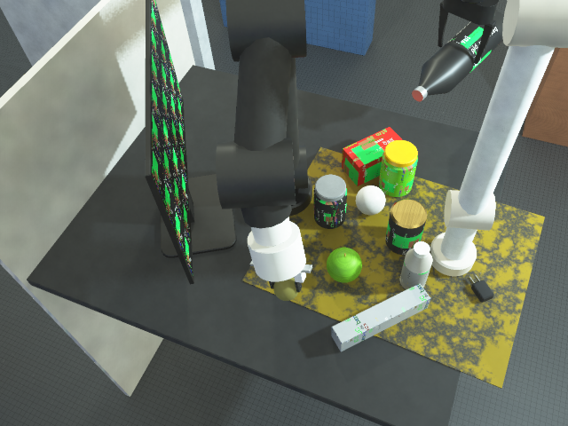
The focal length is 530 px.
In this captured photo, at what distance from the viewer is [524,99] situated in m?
0.738

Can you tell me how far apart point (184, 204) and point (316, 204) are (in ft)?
0.951

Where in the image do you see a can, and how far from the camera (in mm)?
(405, 225), 1061 mm

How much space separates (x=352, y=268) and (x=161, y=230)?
1.476ft

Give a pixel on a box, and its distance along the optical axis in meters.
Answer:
(380, 317), 1.018 meters

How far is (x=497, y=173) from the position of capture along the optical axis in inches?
34.27

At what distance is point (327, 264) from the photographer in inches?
42.93

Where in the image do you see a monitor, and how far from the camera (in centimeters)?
[172,162], 95.8 centimeters

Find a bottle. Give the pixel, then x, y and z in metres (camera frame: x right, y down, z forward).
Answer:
[456,59], at (0.387, -0.343, 1.189)

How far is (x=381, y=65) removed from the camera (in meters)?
2.756

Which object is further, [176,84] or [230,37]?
[176,84]

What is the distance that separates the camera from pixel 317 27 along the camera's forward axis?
2.785m

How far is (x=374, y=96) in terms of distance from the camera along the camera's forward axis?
2.621 m

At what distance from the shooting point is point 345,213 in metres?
1.187

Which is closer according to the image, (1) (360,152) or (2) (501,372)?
(2) (501,372)

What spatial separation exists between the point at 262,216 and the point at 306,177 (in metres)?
0.398

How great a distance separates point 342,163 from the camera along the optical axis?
4.219 ft

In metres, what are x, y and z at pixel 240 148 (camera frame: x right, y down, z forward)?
(-0.060, -0.088, 0.725)

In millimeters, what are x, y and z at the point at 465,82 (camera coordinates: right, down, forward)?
(903, -647, 2640)

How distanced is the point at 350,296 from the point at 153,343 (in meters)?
1.010

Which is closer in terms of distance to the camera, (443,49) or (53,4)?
(443,49)
